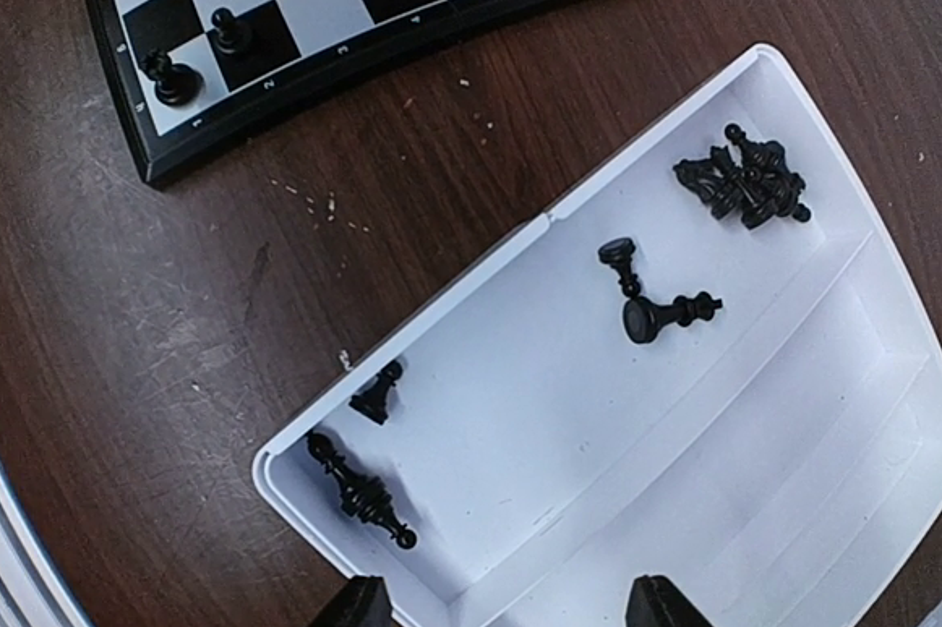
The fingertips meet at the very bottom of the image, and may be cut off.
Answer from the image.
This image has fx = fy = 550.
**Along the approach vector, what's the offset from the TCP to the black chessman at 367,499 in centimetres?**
8.6cm

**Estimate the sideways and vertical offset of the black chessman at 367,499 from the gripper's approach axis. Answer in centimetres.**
5.1cm to the left and 5.3cm down

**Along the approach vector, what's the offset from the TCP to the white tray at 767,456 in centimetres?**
13.3cm

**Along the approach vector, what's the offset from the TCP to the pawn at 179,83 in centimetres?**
13.1cm

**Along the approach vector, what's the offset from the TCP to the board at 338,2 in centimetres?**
16.1cm

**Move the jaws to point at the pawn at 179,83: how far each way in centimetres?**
12.4cm to the left and 9.8cm up

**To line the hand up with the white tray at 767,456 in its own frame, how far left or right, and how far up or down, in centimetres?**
13.0cm to the right and 7.5cm down

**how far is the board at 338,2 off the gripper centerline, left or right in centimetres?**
6.7cm to the left

